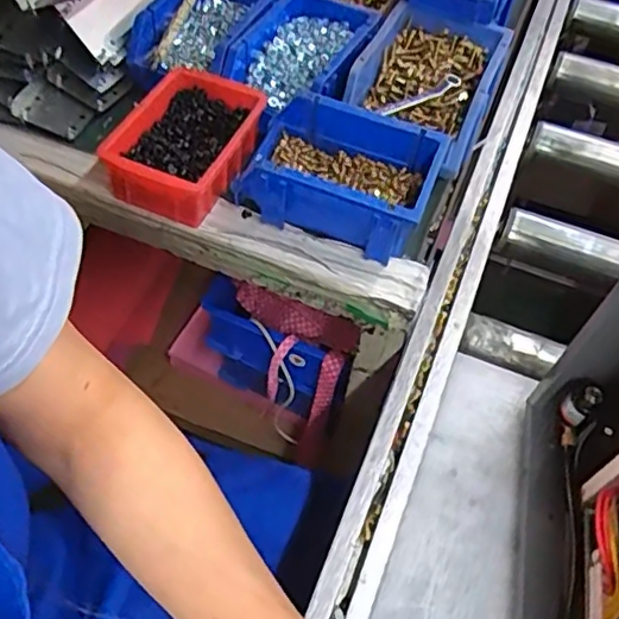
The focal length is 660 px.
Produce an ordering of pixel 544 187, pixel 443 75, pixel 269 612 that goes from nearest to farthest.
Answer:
pixel 269 612, pixel 443 75, pixel 544 187

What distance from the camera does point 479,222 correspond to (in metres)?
0.657

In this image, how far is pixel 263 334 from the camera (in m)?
0.725

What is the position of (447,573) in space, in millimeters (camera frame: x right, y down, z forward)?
(94, 180, 453)

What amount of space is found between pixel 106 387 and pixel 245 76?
1.276 feet

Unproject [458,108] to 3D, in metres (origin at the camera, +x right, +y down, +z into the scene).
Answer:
(0.140, -0.189, 0.624)

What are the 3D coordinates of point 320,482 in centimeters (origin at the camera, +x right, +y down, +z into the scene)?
(1.1, 18.5, 70.9)

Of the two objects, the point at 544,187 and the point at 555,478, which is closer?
the point at 555,478

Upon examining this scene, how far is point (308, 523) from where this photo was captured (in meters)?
0.680

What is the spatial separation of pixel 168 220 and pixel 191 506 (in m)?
0.288

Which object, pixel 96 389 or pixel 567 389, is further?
pixel 567 389

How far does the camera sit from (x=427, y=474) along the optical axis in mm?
492

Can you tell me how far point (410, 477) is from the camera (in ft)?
1.610

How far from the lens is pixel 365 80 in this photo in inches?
25.26

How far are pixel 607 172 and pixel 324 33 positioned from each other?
354 millimetres

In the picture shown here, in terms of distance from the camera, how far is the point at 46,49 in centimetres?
63.1

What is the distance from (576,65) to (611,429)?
51.1 centimetres

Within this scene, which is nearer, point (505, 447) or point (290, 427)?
point (505, 447)

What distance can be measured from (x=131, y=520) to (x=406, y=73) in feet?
1.620

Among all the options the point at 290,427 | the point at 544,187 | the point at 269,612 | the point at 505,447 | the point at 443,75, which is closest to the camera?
the point at 269,612

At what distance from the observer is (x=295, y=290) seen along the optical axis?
1.887 ft

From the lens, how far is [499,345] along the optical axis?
1.903 feet

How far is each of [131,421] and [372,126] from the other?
0.334 m
